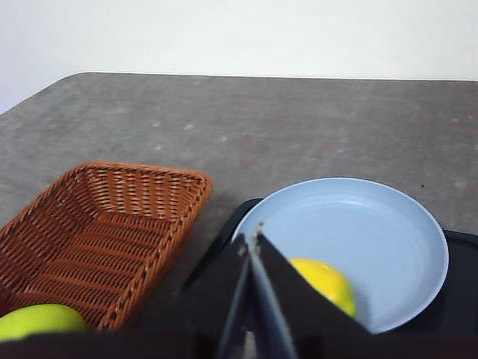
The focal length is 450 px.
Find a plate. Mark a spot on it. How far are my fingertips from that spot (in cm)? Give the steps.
Where the fingertips would meet: at (253, 266), depth ≈ 12.3 cm
Plate: at (357, 225), depth ≈ 45.3 cm
Ahead = object depth - fingertip depth = 45.3 - 12.3 = 33.0 cm
Right of the fingertips ≈ 10.8 cm
Down from the fingertips ≈ 3.8 cm
Total distance = √(ahead² + right² + down²) = √(33.0² + 10.8² + 3.8²) = 34.9 cm
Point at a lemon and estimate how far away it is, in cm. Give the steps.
Pixel: (326, 279)
Opposite edges: (299, 258), (354, 302)
Size in pixels = √((354 - 299)² + (302 - 258)²) = 70 px
Real size ≈ 5.4 cm
Distance = focal length · real size / size in pixels = 450 · 5.4 / 70 = 34.7 cm
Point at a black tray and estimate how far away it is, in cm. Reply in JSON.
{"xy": [464, 307], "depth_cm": 36.9}
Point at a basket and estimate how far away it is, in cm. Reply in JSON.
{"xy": [89, 247], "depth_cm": 49.6}
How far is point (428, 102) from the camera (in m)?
0.66
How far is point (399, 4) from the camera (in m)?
0.68
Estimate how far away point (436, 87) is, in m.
0.70
